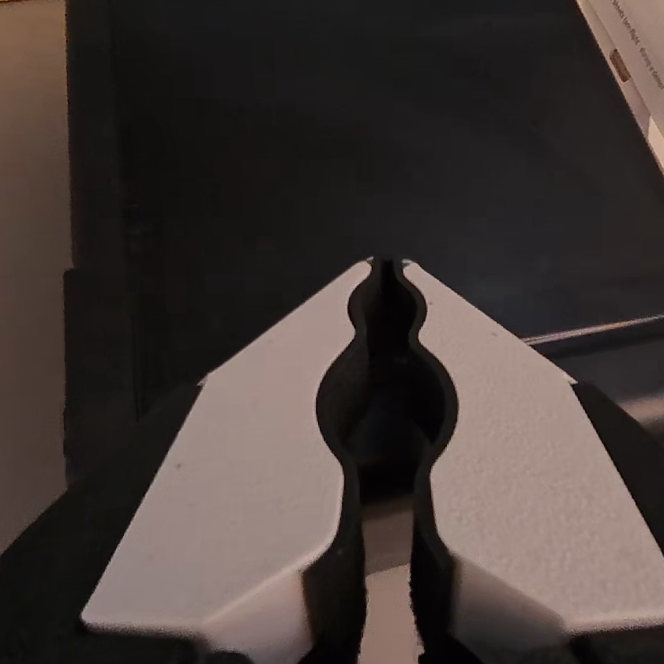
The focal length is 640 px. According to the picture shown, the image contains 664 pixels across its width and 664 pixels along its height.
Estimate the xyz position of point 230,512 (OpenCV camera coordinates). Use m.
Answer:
(-0.012, 0.022, 0.078)

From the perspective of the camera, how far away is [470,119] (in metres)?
0.18

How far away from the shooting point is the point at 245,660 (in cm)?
6.2

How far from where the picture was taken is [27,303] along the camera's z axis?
0.39 metres

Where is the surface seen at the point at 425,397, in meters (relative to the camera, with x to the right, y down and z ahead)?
(0.016, 0.011, 0.103)

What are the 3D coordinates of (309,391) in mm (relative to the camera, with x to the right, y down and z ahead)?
(-3, 9, 96)

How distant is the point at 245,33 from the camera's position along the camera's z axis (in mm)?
190

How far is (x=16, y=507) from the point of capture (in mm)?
341

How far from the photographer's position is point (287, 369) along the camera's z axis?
10.1 centimetres

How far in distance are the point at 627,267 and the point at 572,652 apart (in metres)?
0.12

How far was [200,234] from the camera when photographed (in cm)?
16.1

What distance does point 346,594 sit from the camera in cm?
7.8

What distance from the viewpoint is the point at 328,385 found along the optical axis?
9.8cm
